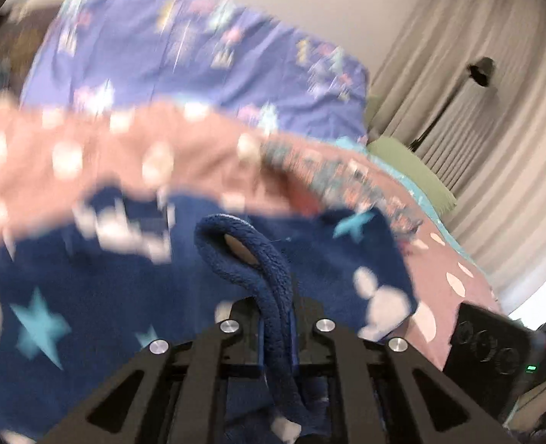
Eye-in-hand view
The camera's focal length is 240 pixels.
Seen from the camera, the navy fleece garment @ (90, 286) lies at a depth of 5in.
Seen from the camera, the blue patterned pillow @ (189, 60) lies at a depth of 25in.
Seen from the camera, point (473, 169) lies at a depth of 34in.
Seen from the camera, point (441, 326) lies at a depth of 11in.
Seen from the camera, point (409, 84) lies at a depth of 43in.
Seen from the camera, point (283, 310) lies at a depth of 3in.
